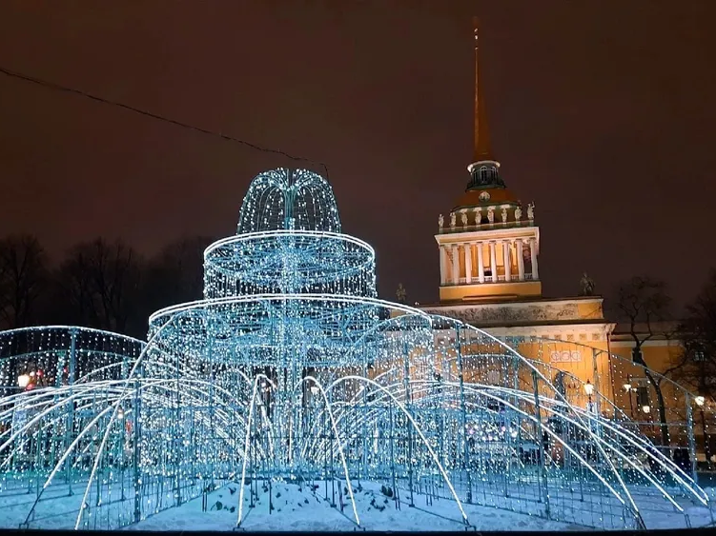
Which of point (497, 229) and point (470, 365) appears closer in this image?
point (470, 365)

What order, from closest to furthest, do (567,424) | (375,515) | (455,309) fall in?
1. (375,515)
2. (567,424)
3. (455,309)

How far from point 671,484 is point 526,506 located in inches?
418

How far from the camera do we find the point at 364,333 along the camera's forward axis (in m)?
13.8

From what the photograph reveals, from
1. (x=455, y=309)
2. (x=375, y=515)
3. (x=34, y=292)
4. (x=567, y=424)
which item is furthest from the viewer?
(x=455, y=309)

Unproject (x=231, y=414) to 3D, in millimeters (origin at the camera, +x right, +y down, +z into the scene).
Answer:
(-2559, 2962, 13819)

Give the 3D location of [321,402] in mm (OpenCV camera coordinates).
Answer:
(-832, 3069, 15768)

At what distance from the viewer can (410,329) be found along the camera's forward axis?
16.4 meters

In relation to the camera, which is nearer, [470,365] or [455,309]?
[470,365]

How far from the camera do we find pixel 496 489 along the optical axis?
15.4 meters

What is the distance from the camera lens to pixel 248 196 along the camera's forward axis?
1503 centimetres

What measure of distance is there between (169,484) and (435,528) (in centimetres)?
614

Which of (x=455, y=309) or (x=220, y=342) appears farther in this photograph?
(x=455, y=309)

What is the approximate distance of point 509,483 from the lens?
18.4 meters

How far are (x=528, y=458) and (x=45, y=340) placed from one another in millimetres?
23652

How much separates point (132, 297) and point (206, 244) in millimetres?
5585

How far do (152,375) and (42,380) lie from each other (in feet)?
35.4

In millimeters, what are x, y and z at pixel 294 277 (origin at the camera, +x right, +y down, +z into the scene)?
(-1398, 209, 15036)

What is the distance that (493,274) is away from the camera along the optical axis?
5598cm

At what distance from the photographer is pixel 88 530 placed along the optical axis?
8.01 meters

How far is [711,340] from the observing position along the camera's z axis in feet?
107

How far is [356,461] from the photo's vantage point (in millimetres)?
14479

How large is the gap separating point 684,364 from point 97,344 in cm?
3109
